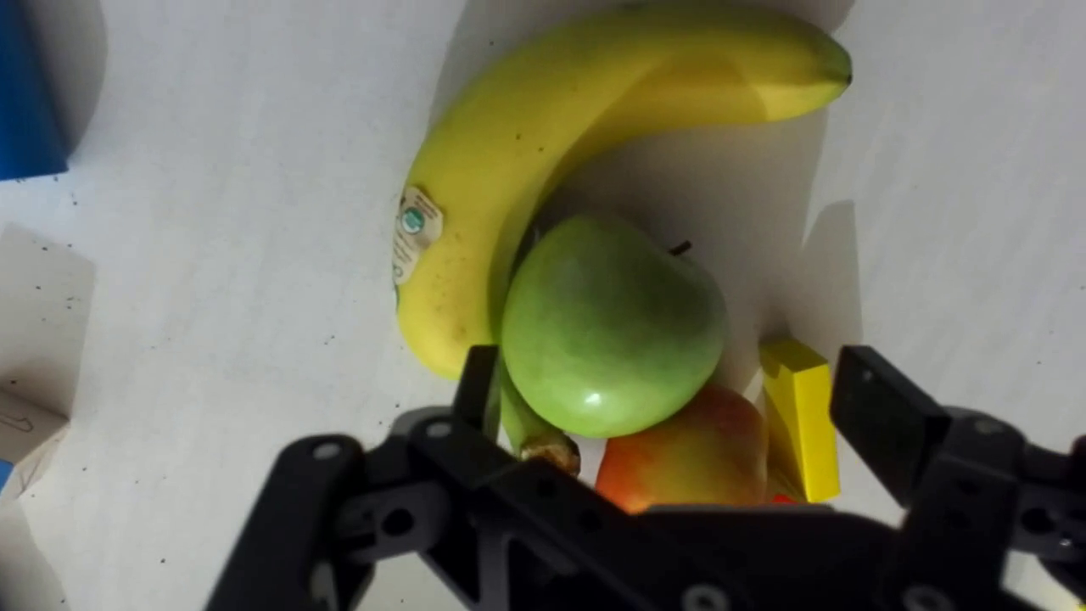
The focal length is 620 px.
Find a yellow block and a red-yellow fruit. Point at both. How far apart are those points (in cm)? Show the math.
Yellow block: at (809, 416), depth ≈ 23.9 cm
Red-yellow fruit: at (691, 453), depth ≈ 20.0 cm
Offset across the image ≈ 5.5 cm
Depth offset = 23.9 − 20.0 = 3.9 cm
Straight-line distance = √(offset across the image² + depth offset²) = √(5.5² + 3.9²) = 6.7 cm
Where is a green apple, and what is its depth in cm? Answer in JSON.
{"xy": [615, 327], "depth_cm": 18.2}
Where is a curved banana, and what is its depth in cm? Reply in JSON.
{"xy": [525, 144], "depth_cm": 18.6}
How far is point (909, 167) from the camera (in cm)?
24.2
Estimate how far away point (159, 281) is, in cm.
21.5
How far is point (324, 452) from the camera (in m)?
0.106
